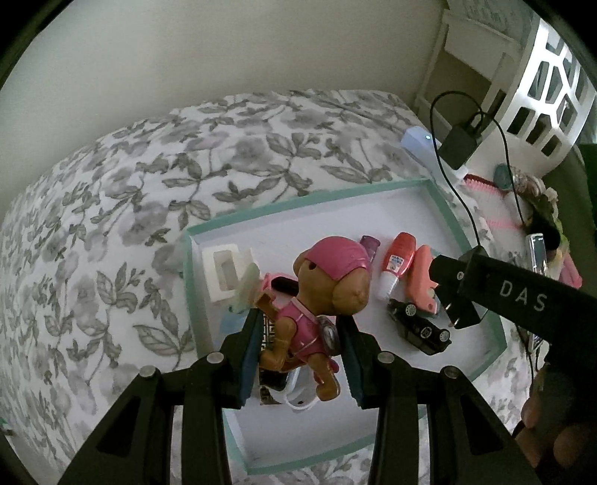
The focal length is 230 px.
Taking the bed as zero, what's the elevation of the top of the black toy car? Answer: 0.037 m
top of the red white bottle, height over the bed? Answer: 0.023 m
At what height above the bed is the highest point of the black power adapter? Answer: 0.090 m
